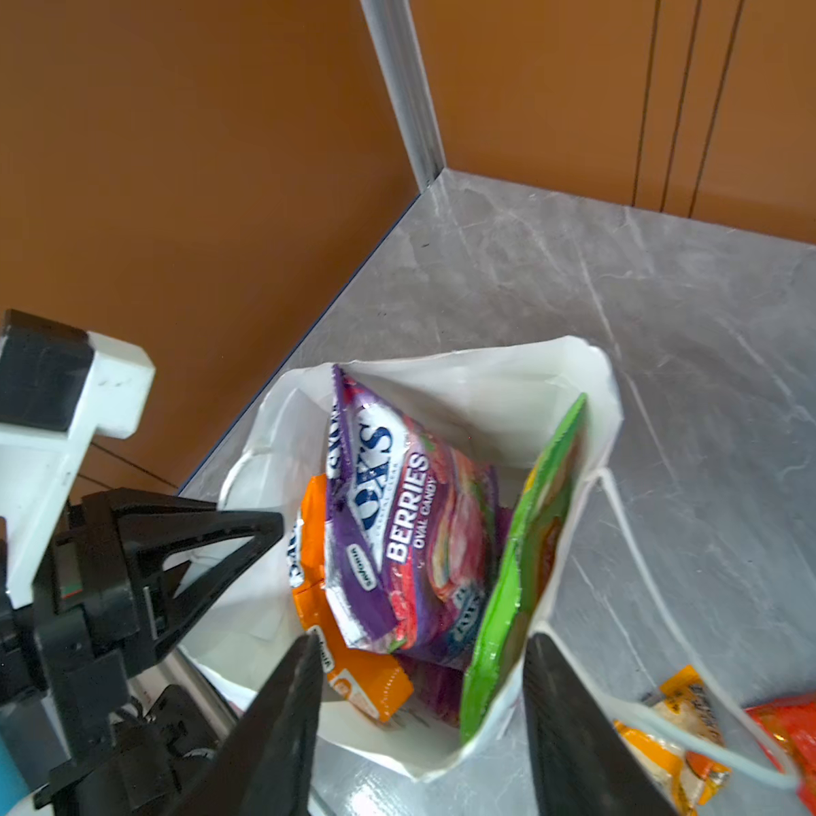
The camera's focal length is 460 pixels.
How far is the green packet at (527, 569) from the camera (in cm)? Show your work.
Real span ≈ 2.7 cm
Opposite edges: (501, 562), (549, 576)
Span in the image = √((549 − 501)² + (576 − 562)²) = 50 px
Depth = focal length × real span / span in the image = 460 × 2.7 / 50 = 24.8 cm
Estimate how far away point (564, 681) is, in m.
0.077
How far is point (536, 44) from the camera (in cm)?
55.0
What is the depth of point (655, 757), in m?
0.328
